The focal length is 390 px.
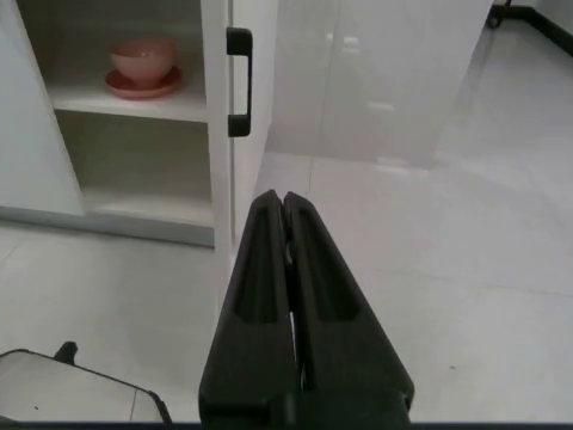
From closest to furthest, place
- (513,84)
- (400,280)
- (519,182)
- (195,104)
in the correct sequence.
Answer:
(195,104), (400,280), (519,182), (513,84)

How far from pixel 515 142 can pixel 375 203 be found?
0.69 meters

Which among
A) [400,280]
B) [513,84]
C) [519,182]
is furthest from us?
[513,84]

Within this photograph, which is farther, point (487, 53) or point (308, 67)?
point (487, 53)

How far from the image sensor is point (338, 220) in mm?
1148

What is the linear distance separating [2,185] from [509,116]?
182.5 cm

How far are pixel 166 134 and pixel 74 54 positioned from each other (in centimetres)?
32.1

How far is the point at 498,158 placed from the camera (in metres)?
1.42

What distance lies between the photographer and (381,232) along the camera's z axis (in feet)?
3.67

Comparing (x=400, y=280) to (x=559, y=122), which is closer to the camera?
(x=400, y=280)

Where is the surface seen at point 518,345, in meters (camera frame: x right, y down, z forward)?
(0.509, 0.289, 0.888)

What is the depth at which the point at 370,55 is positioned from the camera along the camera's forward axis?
3.923 ft

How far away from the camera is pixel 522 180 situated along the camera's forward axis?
1330 mm

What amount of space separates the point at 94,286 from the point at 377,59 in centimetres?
103.0

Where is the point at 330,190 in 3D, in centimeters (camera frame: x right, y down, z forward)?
(13.4, -7.8, 124.6)

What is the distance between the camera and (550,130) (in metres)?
1.58

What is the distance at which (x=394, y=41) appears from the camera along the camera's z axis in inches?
45.84

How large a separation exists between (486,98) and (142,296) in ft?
5.44

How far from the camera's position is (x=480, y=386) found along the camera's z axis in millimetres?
811

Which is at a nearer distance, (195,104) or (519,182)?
(195,104)

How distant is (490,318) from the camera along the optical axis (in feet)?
3.07

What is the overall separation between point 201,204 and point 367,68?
691 millimetres

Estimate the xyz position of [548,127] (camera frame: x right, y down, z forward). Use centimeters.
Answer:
(103.5, -34.9, 160.5)
